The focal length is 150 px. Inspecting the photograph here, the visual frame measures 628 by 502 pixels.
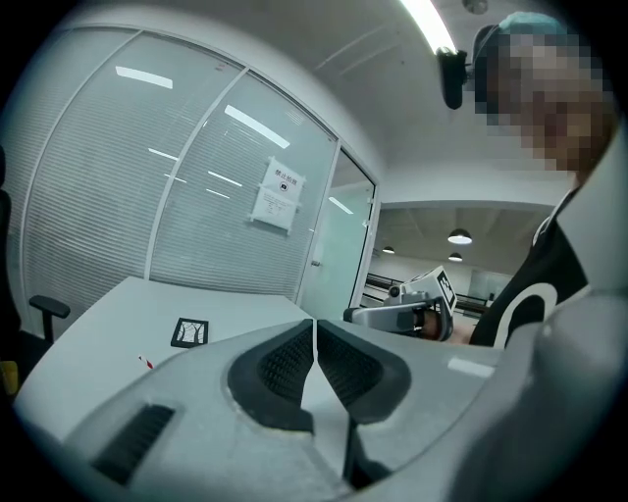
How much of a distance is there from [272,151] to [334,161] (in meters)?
0.667

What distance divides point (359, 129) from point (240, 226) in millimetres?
1886

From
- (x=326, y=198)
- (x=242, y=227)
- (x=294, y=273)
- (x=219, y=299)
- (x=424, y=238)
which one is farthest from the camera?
(x=424, y=238)

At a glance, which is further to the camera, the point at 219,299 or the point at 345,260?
the point at 345,260

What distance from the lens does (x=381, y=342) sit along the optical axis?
0.067 metres

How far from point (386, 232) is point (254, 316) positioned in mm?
5492

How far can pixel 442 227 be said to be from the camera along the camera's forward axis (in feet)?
12.280

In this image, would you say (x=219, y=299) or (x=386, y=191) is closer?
(x=219, y=299)

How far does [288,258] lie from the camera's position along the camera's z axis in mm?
1178

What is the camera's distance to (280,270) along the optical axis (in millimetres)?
1136

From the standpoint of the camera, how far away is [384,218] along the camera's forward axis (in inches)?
178.17

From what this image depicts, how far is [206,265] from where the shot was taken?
2.574ft

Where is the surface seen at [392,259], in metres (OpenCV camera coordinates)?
(3.327, 0.434, 5.863)

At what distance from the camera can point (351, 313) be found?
0.486ft

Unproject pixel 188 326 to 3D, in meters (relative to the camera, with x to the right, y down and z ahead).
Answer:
(-0.428, 0.266, 0.378)

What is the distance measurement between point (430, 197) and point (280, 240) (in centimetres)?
191.3

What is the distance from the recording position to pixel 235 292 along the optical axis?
0.921 metres

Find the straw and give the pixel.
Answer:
(146, 362)
